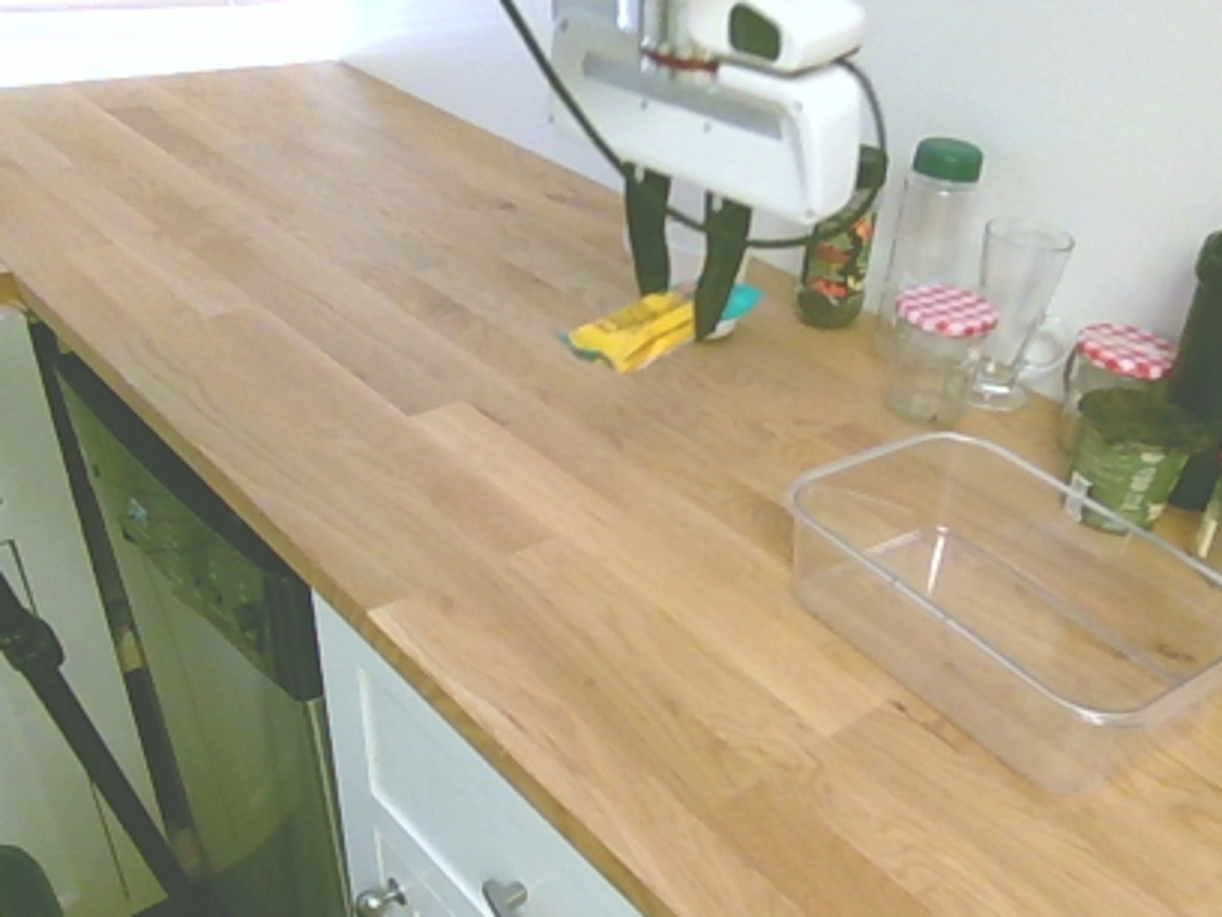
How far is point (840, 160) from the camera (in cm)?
61.5
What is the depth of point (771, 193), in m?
0.635
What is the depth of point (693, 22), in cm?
58.8
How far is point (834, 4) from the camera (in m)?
0.595
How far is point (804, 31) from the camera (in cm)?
56.9
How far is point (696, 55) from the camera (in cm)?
61.3
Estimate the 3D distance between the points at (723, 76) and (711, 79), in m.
0.013
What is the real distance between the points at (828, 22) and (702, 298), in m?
0.177
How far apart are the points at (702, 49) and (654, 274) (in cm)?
14.7
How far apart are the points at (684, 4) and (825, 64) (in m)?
0.076
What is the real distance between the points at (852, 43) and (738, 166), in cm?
8.5
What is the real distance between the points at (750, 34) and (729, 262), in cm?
14.0
